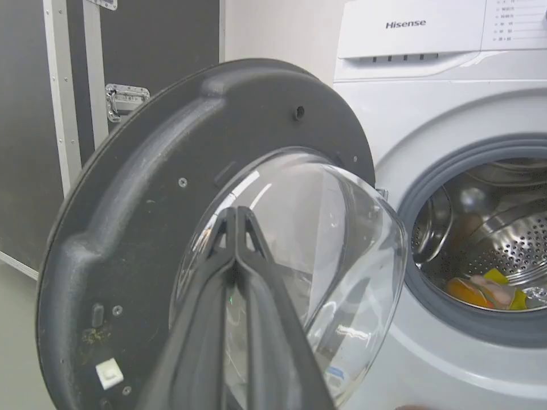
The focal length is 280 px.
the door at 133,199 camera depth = 17.5 centimeters
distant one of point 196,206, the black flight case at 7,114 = The black flight case at 7,114
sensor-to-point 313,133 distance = 29.9 centimeters
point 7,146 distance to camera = 72.9 centimeters
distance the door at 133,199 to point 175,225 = 3.6 centimeters
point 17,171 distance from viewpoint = 73.3 centimeters
